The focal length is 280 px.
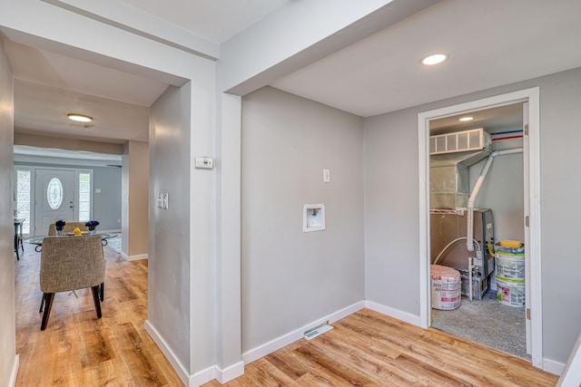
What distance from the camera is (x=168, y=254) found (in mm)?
2270

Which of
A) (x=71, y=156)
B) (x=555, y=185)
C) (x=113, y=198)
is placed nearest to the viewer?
(x=555, y=185)

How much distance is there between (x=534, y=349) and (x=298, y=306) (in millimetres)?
1831

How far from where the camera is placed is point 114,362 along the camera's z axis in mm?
2172

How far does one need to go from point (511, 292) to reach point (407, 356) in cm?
188

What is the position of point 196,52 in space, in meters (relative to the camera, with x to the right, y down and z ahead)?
(-0.63, -0.95, 1.87)

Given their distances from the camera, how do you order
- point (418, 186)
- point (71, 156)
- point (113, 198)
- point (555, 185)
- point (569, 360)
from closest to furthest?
point (569, 360) < point (555, 185) < point (418, 186) < point (71, 156) < point (113, 198)

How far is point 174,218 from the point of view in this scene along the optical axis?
2.14 metres

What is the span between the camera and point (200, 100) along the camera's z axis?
194 cm

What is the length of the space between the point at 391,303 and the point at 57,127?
516 cm

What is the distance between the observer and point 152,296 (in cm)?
263

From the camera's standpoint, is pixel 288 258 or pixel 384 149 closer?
pixel 288 258

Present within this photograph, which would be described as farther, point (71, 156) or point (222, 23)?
point (71, 156)

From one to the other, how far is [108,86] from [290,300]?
2398 millimetres

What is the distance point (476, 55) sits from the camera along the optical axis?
1.79 meters

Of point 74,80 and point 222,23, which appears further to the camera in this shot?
point 74,80

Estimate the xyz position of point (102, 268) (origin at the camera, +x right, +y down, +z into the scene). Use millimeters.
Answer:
(-2072, 829, 3070)

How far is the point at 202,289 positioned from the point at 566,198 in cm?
267

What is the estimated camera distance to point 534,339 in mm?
2109

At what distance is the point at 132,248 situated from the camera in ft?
17.7

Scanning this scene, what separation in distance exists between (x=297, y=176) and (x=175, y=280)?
131 cm

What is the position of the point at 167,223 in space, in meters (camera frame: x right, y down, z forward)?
(-1.00, 0.24, 2.28)

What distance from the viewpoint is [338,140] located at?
2.94 m
